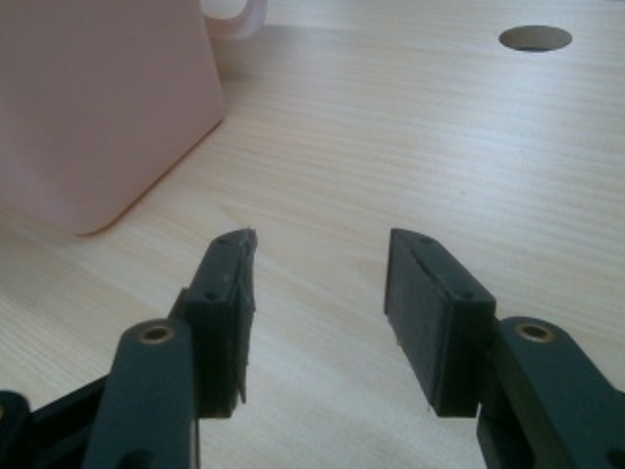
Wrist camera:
The camera depth at pixel (360, 133) is 27.7 cm.
From the camera's viewpoint, the closer of the box located at (36, 108) and pixel (479, 161) is the box located at (36, 108).
In the depth comparison of pixel (43, 313) and pixel (231, 200), the closer one is pixel (43, 313).
Judging by eye, pixel (55, 389) is 17.1 cm from the camera.
The direct distance between the box located at (36, 108) and pixel (47, 249) works out to 8.6 cm.
Pixel (47, 249) has a depth from the camera of 23.1 cm.
From the viewpoint of this photo, pixel (393, 169) is 24.9 cm away.
